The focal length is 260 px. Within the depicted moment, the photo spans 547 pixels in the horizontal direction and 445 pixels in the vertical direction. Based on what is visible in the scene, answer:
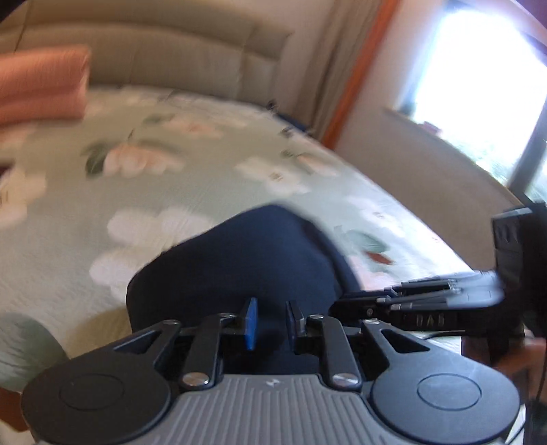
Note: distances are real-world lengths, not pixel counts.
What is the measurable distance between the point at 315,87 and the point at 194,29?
3.459 feet

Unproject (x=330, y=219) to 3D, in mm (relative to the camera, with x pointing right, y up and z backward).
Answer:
(130, 54, -552)

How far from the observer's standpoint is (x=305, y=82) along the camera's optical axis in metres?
1.711

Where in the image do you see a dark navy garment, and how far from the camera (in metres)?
[239,260], 0.197 metres

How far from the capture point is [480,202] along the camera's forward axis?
1.189 meters

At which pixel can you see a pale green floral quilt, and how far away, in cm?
[171, 171], 46.1 cm

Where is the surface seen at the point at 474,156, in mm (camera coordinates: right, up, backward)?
(1323, 573, -1205)

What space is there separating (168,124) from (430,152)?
1.509 m

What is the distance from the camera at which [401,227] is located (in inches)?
28.54

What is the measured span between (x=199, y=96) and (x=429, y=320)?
4.544 feet

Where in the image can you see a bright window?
[485, 79]

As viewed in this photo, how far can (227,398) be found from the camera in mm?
53

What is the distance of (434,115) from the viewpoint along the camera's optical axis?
1318mm

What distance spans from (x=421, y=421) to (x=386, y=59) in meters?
2.025

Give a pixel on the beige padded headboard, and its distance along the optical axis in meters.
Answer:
(171, 58), 0.939 meters

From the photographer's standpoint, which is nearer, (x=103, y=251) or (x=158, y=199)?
(x=103, y=251)

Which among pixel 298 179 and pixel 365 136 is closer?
pixel 298 179

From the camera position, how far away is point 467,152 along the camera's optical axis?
1.232 m

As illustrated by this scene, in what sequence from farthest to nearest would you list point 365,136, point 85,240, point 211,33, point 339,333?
point 365,136 > point 211,33 > point 85,240 > point 339,333

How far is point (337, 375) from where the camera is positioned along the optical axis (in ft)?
0.204

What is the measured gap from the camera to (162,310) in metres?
0.161
